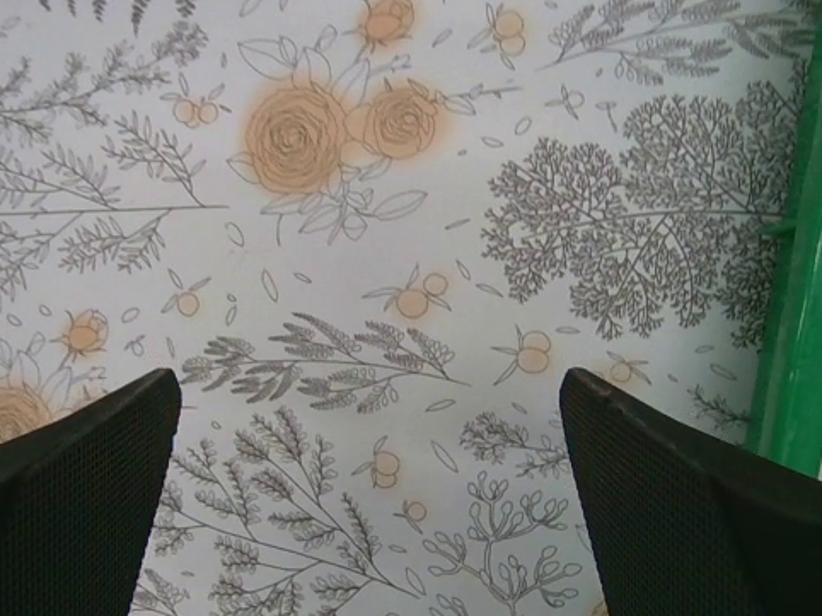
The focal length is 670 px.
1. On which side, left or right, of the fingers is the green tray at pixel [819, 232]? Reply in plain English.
My answer: right.
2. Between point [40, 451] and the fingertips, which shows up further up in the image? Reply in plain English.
In the image, the fingertips appear further up.
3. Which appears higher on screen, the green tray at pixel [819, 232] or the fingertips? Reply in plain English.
The green tray at pixel [819, 232] is higher in the photo.
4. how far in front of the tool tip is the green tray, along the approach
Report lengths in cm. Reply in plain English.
4 cm or so.
